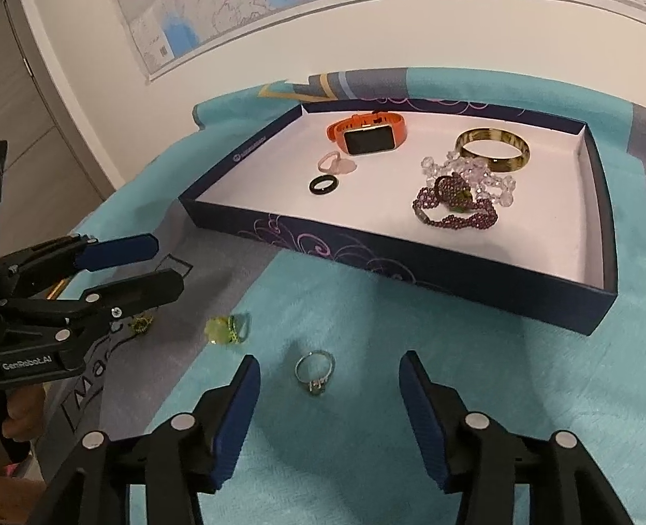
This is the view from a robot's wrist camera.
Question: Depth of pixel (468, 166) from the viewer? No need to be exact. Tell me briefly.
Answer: The depth is 20 centimetres.

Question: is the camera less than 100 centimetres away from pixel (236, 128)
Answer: yep

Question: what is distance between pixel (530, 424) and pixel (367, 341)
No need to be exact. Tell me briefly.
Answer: It's about 8 centimetres.

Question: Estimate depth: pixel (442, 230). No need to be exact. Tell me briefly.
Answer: 18 centimetres from the camera.

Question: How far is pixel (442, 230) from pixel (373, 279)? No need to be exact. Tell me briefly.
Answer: I get 5 centimetres.

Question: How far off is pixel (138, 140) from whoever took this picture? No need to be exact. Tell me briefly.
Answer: 84 centimetres.

